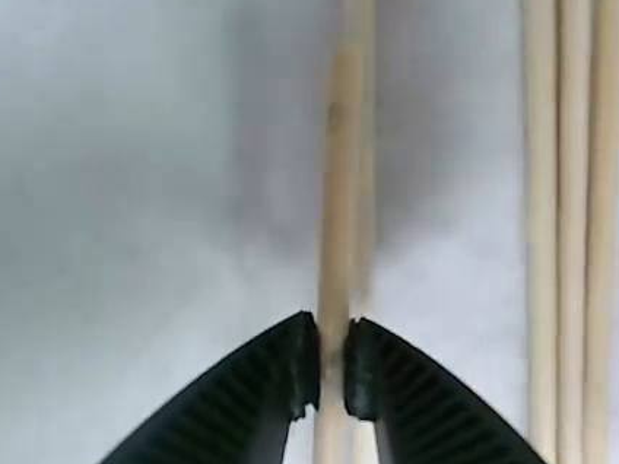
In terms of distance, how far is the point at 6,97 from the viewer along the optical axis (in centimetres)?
15.3

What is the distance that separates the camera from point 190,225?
0.159 metres

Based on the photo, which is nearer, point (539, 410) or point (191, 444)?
point (191, 444)

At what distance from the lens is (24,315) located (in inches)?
6.45

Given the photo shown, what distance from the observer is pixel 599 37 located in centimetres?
14.9

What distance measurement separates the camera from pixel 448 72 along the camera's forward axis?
15.3 centimetres

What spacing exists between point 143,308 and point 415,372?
0.075 metres

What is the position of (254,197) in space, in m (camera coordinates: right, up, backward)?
(-0.013, 0.008, -0.158)

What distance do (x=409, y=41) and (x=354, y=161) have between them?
3.0 cm

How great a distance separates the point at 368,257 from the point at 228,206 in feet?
0.117

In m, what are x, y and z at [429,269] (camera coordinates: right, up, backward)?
(0.030, -0.009, -0.161)

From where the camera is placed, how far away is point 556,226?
0.159 metres

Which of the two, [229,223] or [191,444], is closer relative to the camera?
[191,444]

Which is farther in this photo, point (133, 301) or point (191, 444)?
point (133, 301)

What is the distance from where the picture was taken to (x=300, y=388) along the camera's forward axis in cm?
12.9

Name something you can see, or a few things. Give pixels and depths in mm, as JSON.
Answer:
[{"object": "wooden chopstick", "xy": [339, 178], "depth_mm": 149}]

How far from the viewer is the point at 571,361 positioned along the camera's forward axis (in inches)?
6.43

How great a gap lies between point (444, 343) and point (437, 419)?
0.061 metres
